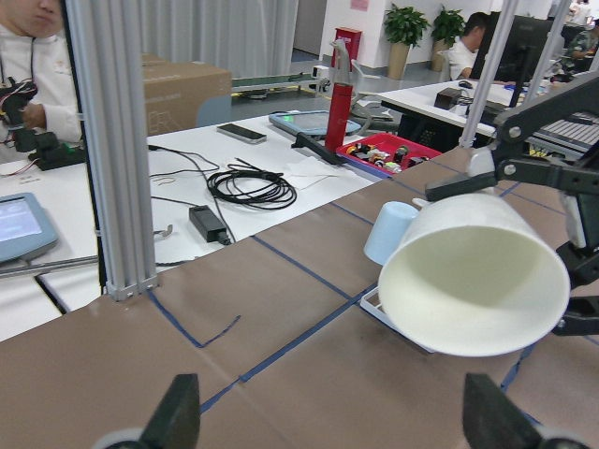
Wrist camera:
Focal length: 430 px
**Question:** Between the spot at pixel <258, 195> and the spot at pixel <403, 340>, which is further from where the shot was taken?
**Answer:** spot at pixel <258, 195>

**Question:** Report the depth value at the spot at pixel <250, 120>. [meters] Number only.
**Answer:** 1.380

**Question:** camera to the spot at pixel <311, 337> distance pls
[meters] Number only.
**Answer:** 0.578

**Question:** Give me the depth of the spot at pixel <219, 340>. [meters] Number only.
**Answer:** 0.554

